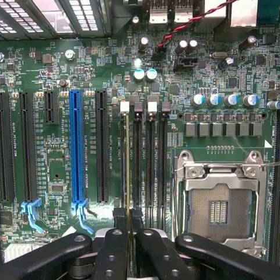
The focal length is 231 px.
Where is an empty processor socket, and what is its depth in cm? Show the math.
Pixel: (219, 207)
Endpoints: (175, 202), (265, 204)
Apparent span = √((265 - 175)² + (204 - 202)²) = 90 px
Actual span ≈ 7.4 cm
Distance = focal length × actual span / apparent span = 231 × 7.4 / 90 = 19.0 cm
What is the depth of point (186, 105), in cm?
18.4
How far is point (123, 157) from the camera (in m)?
0.189
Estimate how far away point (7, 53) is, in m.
0.186
